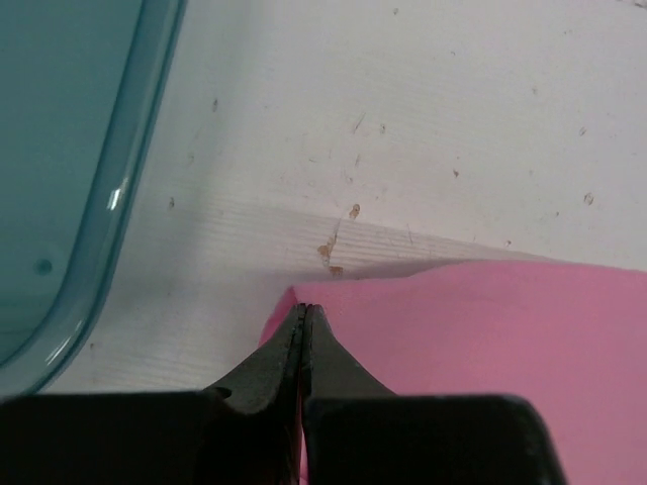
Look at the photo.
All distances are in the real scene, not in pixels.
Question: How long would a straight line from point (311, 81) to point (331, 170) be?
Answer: 5.6 cm

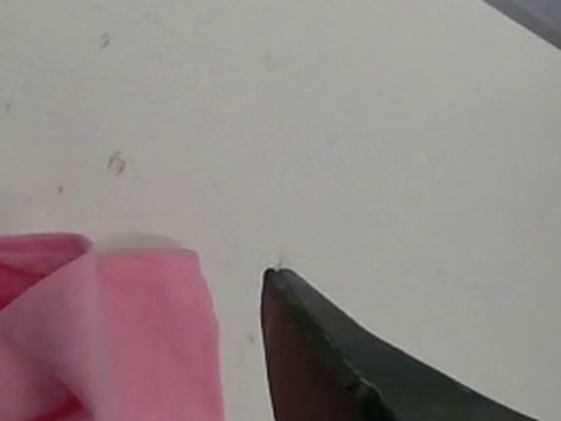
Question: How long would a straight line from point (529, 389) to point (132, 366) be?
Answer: 26.6 cm

